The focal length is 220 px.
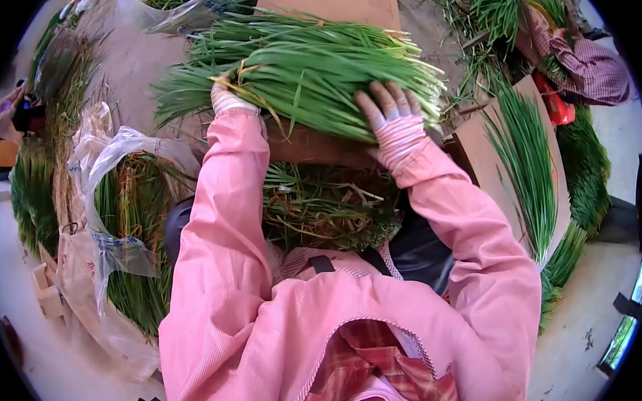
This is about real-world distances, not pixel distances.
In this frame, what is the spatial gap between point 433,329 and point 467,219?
153 millimetres

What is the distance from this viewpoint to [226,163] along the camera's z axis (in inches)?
10.97

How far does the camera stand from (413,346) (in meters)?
0.149

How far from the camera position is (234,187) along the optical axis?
0.885 feet

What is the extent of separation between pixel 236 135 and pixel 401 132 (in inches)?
9.60

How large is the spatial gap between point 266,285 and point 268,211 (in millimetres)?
342

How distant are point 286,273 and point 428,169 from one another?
0.327 m

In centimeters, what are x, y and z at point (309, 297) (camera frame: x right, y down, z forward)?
(-1.3, 11.2, 23.5)

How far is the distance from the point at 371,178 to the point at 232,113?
38.5 cm

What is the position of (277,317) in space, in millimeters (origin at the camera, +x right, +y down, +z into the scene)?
(-40, 109, 182)

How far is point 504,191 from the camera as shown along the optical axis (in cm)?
38.1

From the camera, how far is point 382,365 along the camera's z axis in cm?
14.4

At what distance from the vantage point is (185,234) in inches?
9.94

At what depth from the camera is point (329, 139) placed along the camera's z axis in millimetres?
391

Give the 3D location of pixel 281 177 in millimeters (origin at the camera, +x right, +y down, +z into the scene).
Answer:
(-107, -63, 591)

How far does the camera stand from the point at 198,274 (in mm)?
213

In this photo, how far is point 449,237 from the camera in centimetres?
30.5
